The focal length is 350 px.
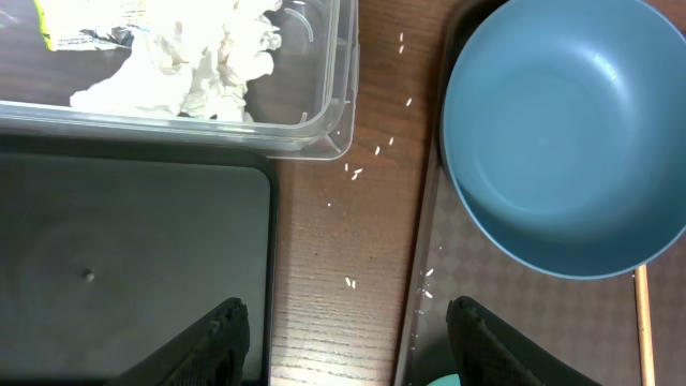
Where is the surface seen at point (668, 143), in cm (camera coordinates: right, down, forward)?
(24.1, -3.8, 25.7)

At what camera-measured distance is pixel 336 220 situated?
265 mm

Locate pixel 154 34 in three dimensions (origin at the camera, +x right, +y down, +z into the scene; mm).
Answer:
(-104, -86, 187)

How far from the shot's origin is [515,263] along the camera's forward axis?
10.89 inches

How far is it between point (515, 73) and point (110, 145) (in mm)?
309

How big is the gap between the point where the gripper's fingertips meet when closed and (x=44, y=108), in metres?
0.158

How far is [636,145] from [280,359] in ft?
1.056

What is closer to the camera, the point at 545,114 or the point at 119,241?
the point at 119,241

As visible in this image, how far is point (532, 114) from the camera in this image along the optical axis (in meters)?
0.278

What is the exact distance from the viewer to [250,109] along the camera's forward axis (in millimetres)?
256

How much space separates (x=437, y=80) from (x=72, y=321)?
0.320 meters

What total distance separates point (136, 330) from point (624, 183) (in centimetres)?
38.8

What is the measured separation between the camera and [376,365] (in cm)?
26.6

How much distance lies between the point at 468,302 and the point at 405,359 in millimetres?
206

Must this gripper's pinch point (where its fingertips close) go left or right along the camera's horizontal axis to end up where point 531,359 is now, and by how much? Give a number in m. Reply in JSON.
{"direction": "right", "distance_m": 0.033}

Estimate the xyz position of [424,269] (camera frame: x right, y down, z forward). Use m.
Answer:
(0.061, 0.059, 0.269)

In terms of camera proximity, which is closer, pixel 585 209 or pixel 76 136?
pixel 76 136

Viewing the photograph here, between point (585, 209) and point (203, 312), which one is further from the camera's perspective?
point (585, 209)

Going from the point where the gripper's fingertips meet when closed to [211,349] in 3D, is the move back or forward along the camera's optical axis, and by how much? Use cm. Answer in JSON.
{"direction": "back", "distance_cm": 2.4}

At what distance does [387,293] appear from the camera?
0.268 meters

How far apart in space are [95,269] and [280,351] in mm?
143

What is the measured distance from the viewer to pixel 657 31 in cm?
24.8

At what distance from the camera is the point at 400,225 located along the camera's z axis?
0.270 meters

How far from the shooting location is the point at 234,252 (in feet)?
0.831

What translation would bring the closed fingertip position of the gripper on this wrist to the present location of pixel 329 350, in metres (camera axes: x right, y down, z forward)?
(-0.011, 0.085, 0.168)
